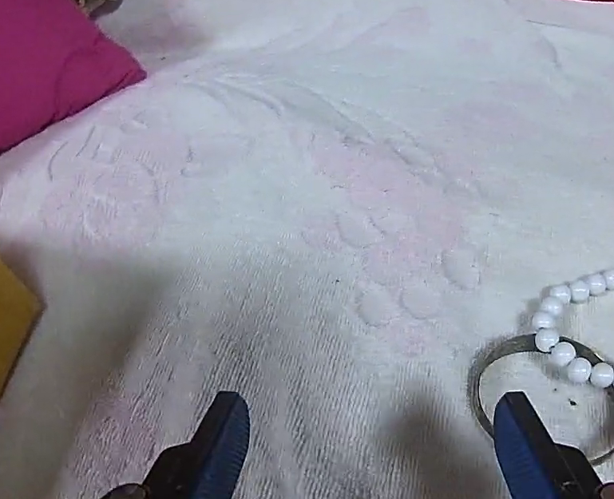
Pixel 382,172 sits 0.242 metres from the camera.
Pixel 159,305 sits 0.204 metres from the camera.
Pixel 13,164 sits 0.319 metres from the camera.
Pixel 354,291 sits 0.199 metres from the camera.
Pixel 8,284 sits 0.182 metres from the camera.
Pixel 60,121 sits 0.357 metres from the camera.
